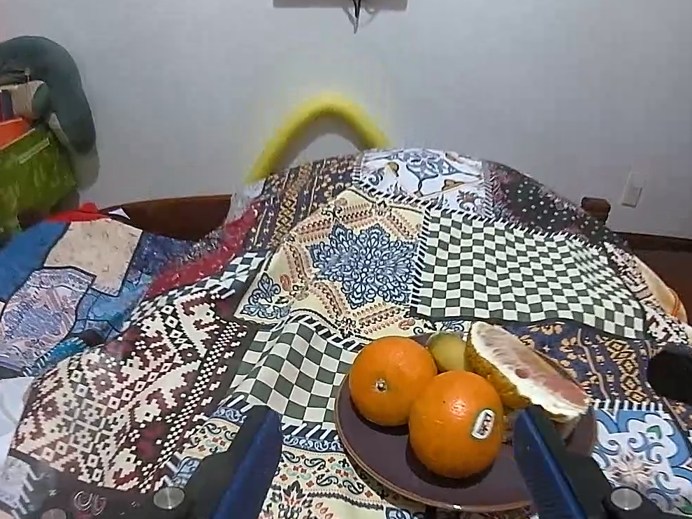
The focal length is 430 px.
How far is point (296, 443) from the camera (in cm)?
27.8
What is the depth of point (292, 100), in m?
1.269
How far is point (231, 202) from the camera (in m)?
0.787
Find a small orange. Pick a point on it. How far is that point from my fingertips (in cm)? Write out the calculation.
Where the fingertips would meet: pixel (398, 414), depth ≈ 13.1 cm
Small orange: pixel (388, 374), depth ≈ 28.4 cm
Ahead = object depth − fingertip depth = 28.4 − 13.1 = 15.3 cm
Right of the fingertips ≈ -0.7 cm
Down from the fingertips ≈ 1.3 cm
Total distance = √(ahead² + right² + down²) = √(15.3² + (-0.7)² + 1.3²) = 15.4 cm
